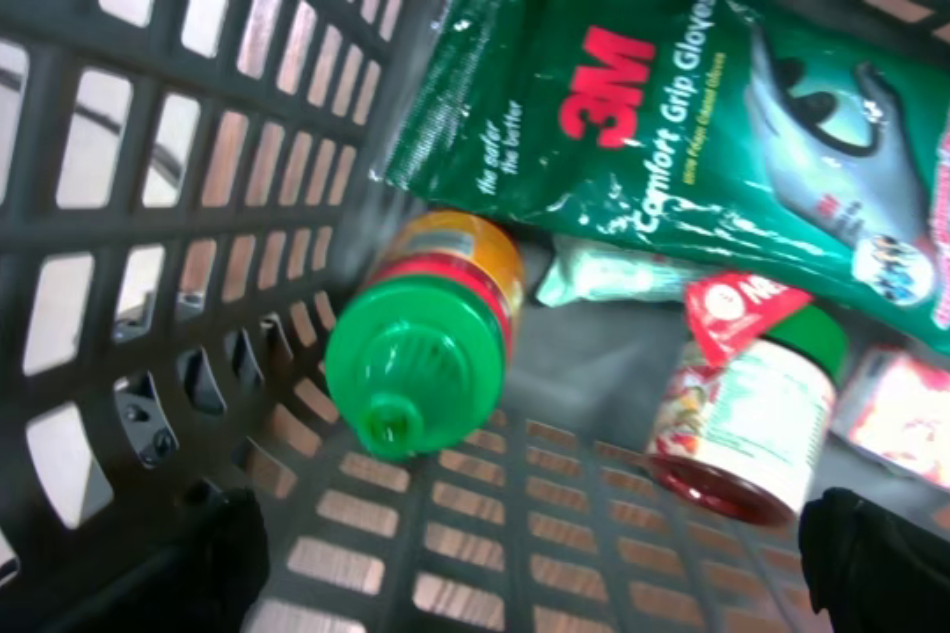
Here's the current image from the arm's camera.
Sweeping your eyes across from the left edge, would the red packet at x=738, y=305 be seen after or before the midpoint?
After
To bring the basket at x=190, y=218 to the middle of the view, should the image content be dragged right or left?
Right
